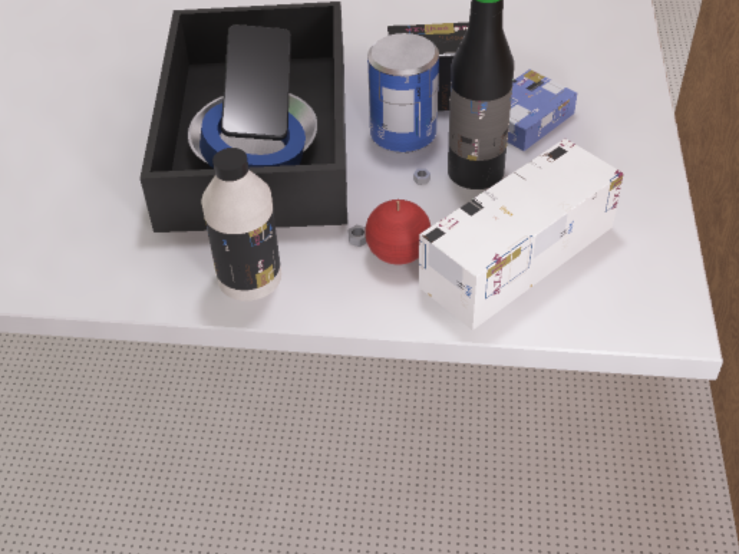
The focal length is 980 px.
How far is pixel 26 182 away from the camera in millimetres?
1051

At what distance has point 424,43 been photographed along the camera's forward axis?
101.6 centimetres

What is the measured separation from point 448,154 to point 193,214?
10.74 inches

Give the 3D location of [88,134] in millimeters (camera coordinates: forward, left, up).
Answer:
(1106, 324, 164)

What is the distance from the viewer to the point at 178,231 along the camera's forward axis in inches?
39.13

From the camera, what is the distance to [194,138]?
1.06 meters

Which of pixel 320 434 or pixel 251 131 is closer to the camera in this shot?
pixel 251 131

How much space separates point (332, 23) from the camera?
1153 mm

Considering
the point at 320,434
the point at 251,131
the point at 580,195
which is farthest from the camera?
the point at 320,434

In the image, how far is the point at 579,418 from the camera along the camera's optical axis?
161.9cm

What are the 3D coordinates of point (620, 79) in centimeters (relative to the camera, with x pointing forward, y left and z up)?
(114.4, -29.1, 22.9)

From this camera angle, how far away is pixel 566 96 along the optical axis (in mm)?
1076

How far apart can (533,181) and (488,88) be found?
98mm

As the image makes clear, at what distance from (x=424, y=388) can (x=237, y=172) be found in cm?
90.1

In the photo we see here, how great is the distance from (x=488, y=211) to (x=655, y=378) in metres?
0.89

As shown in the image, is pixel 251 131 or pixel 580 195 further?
pixel 251 131

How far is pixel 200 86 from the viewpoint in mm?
1155
